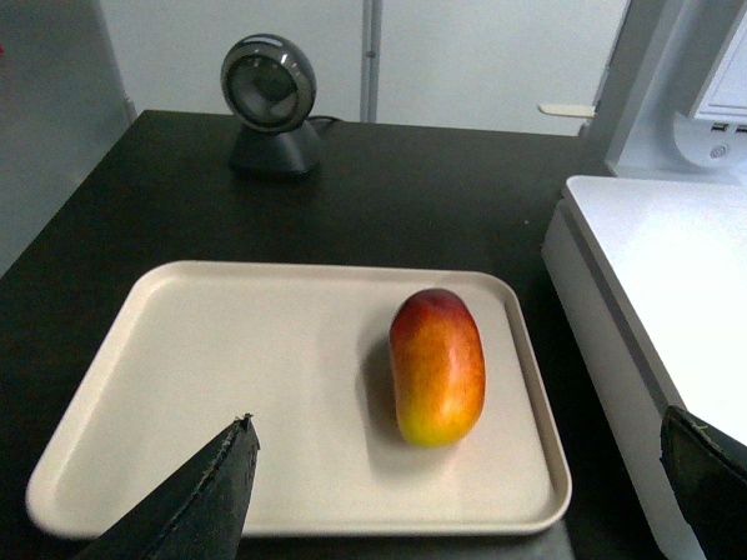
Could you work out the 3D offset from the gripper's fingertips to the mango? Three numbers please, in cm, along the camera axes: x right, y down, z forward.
(0.5, -0.7, 20.6)
